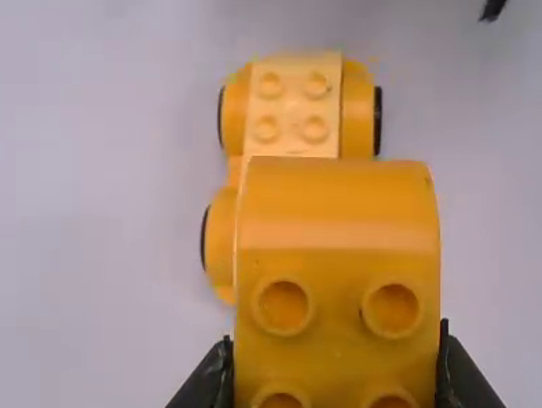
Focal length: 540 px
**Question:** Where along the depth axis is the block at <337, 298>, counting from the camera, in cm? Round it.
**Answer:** ~8cm

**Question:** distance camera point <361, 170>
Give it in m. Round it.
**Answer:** ~0.09m

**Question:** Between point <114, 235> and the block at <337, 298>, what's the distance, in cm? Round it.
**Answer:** ~15cm

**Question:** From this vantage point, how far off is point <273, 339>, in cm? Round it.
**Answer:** ~8cm

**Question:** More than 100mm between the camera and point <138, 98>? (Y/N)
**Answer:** Y

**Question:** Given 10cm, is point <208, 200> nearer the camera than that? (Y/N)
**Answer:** N

